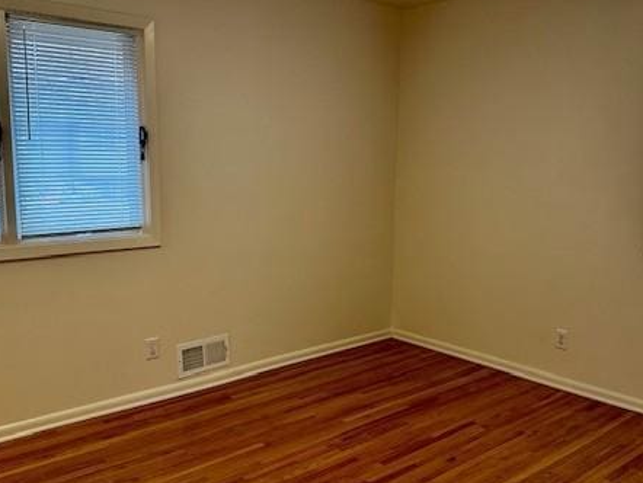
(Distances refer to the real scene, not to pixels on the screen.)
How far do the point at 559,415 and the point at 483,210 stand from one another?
1.44 meters

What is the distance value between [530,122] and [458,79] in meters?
0.65

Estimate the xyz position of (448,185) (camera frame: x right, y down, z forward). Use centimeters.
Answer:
(91, -40, 452)

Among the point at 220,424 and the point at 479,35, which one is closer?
the point at 220,424

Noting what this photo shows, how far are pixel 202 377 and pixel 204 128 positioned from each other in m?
1.51

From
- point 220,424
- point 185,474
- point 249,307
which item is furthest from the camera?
point 249,307

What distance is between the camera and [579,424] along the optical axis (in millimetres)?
3436

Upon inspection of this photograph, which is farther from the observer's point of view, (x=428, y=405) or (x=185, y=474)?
(x=428, y=405)

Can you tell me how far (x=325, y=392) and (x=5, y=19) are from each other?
2.61 m

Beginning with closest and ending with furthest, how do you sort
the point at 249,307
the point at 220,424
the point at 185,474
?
the point at 185,474
the point at 220,424
the point at 249,307

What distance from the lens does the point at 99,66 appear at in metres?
3.40

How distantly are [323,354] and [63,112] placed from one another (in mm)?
2359

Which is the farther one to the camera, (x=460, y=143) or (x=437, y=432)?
(x=460, y=143)

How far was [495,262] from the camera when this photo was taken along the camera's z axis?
4.28m

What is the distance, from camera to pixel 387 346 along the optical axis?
4.80 metres

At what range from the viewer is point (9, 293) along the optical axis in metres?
3.20

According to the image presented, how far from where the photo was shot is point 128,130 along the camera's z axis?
11.6ft

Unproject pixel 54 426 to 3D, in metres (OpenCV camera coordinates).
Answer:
(-1.40, 0.97, 3.36)

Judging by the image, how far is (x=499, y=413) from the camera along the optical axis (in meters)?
3.56

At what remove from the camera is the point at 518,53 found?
4010mm

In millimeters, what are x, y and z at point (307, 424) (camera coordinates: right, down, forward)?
(-74, 990, 3435)

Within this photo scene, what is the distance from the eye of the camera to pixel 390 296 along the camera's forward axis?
16.5ft

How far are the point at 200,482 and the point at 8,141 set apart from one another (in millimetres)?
1850
